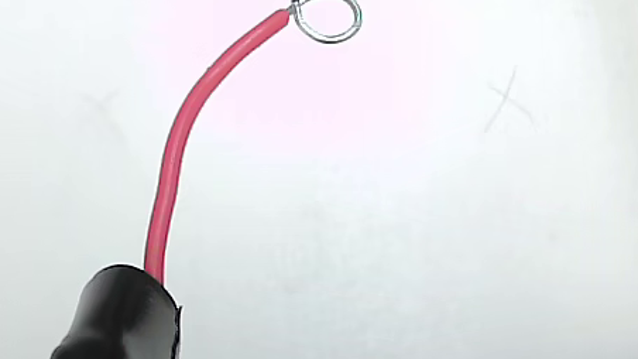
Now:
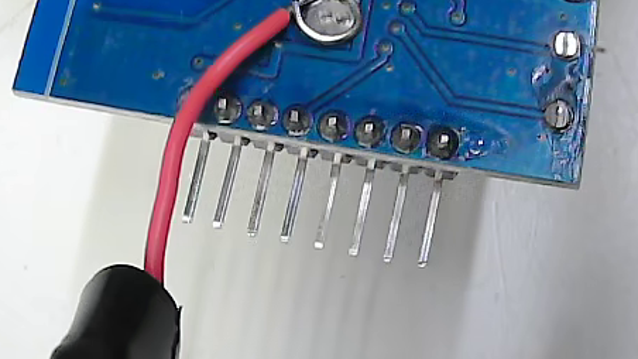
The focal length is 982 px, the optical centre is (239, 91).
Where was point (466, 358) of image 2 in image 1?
out of view
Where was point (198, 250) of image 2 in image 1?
out of view
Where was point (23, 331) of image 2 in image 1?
out of view
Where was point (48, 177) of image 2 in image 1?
out of view
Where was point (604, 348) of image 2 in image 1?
out of view
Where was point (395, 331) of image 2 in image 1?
out of view
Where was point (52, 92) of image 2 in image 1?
out of view
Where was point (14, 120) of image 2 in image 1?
out of view
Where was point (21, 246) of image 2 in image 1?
out of view
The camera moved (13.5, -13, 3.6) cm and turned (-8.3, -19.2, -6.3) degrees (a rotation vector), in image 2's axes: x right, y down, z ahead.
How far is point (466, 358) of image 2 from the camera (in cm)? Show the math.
Match in image 1: out of view, so can't triangulate
Depth by eye ≈ 19.3 cm
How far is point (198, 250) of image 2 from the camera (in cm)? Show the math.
Match in image 1: out of view, so can't triangulate
Depth by eye ≈ 21.5 cm
